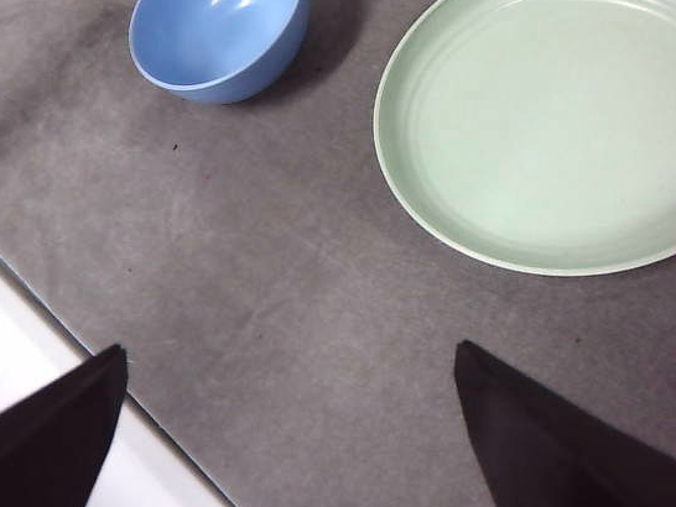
- Relative to my fingertips, how far to the side is the bowl at (x=221, y=12)?
- Just about 56 mm to the left.
- Compute the distance along the gripper's forward axis from the finger tips to the plate at (x=535, y=105).
- I'd say 229 mm.
- What would it take, sideways and vertically, for the arm to point at the plate at (x=535, y=105)?
- Adjust 143 mm to the right and 19 mm up.
- Find the depth of the bowl at (x=221, y=12).
- It's roughly 449 mm from the lens.
